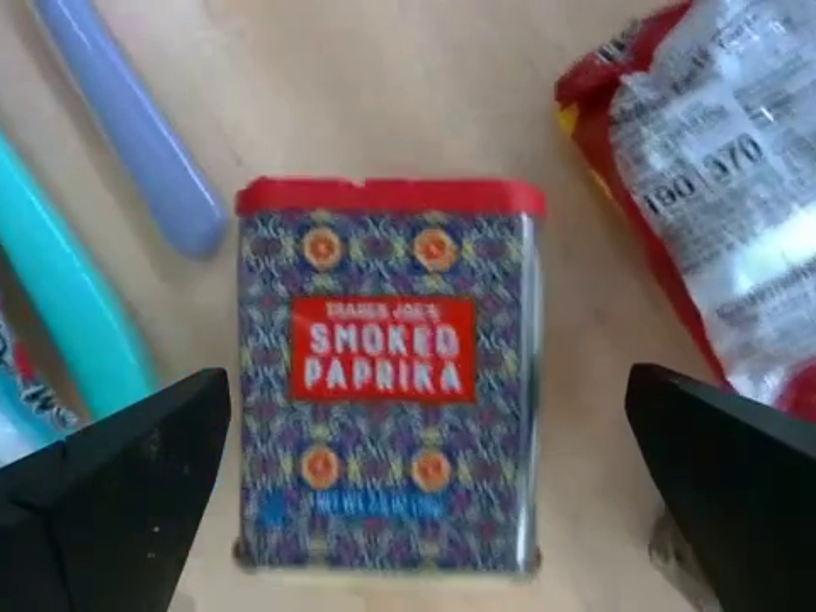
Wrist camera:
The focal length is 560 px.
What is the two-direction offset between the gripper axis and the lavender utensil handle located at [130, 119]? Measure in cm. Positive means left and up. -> 8.3, 4.9
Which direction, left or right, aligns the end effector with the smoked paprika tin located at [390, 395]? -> left
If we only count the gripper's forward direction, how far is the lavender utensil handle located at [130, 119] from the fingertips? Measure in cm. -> 6.7
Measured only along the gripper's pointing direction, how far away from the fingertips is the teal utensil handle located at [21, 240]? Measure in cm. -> 4.9
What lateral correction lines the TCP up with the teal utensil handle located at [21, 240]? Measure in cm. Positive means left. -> 11.0
